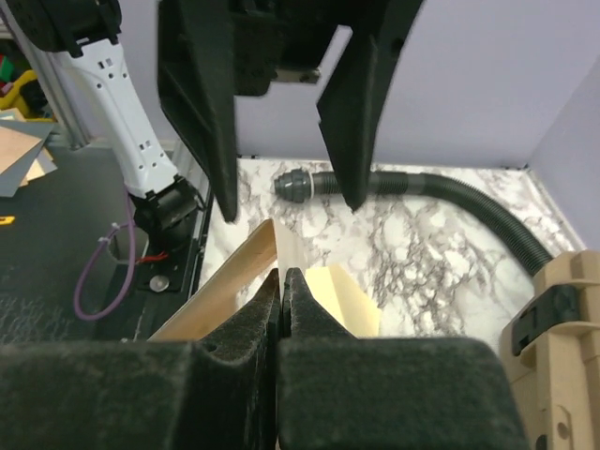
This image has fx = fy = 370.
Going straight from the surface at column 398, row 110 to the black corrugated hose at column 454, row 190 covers eight inches.
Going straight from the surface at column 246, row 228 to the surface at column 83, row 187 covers thirteen inches.
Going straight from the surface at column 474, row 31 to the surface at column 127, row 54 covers twenty-five inches.
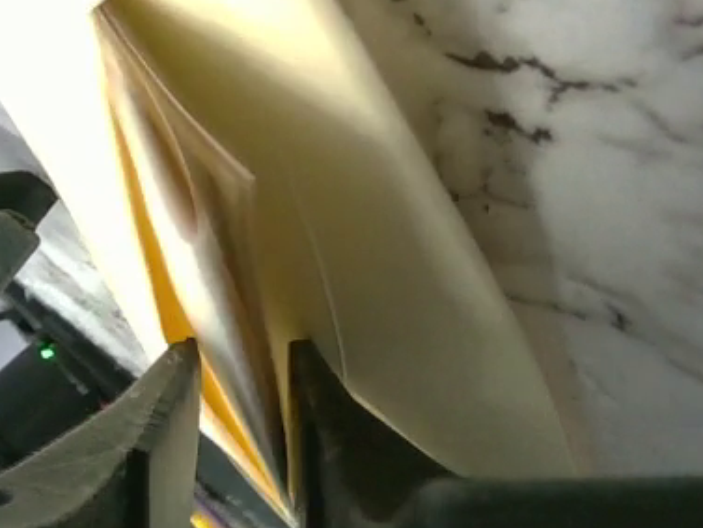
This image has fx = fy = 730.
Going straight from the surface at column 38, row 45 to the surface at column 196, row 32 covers two inches.
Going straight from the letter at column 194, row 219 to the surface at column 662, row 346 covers three inches.
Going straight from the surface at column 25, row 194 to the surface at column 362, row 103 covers six inches.
